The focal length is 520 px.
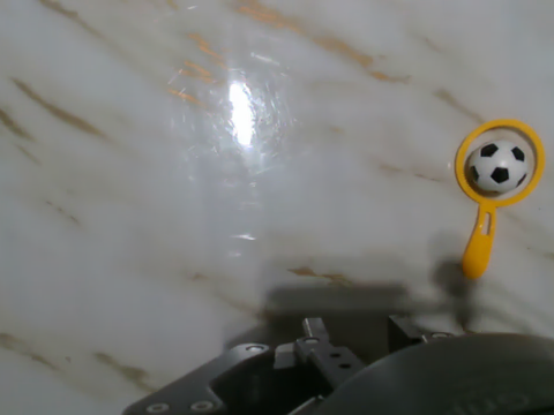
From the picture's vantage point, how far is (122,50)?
354mm

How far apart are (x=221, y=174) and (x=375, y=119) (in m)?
0.113

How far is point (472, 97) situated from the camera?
1.195ft

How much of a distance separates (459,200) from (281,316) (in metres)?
0.149

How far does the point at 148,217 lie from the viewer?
0.358m

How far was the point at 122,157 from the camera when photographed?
0.356 m

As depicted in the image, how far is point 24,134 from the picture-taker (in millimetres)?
353

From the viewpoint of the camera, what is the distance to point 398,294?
0.367 m

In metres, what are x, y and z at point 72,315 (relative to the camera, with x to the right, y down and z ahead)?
(-0.141, 0.074, 0.358)

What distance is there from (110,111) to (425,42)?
22.1 centimetres

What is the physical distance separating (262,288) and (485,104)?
0.200 meters

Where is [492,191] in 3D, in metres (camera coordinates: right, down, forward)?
(0.141, -0.010, 0.346)

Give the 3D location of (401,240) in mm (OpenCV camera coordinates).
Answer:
(86, 23, 365)

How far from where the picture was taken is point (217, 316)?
362mm

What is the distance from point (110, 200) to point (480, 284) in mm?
264

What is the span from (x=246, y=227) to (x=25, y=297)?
0.521ft

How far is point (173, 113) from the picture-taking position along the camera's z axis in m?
0.357

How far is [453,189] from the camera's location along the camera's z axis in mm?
366
